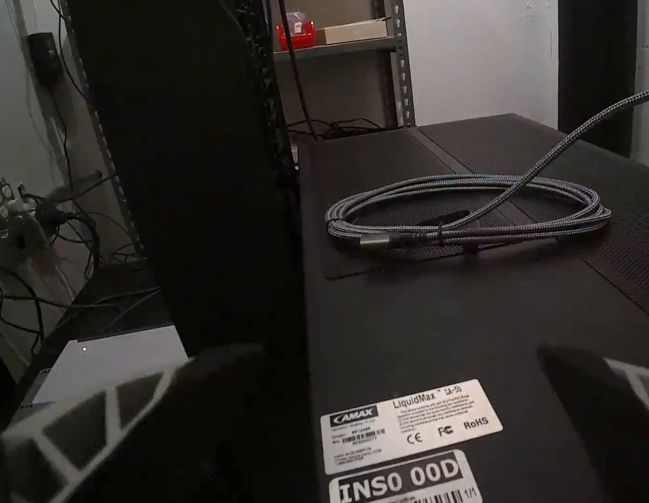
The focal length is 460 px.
Is pixel (441, 189) set back farther from the camera than pixel (591, 62)? Yes or no? no
Please tell me the depth of pixel (343, 209) as seen from the camera. (Unit: meters) Reply in plain English. The camera sees pixel (343, 209) at a depth of 0.379 meters.
Which is the far one, pixel (310, 310) or pixel (470, 156)? Reply in plain English. Comparing pixel (310, 310) with pixel (470, 156), the object at greater depth is pixel (470, 156).
what is distance of pixel (348, 37) to the camera
(Unit: meters) Reply in plain English. From the lens, pixel (348, 37) is about 1.316 meters away.
In this picture, how far from the camera is pixel (307, 254) in meters? Reply in plain English. The estimated depth of pixel (307, 254) from the camera is 0.340 meters.
how far away is pixel (307, 254) from pixel (441, 189)
(Unit: meters) Reply in plain English. Measured point to point, pixel (441, 189) and pixel (307, 254) are 0.146 meters apart.
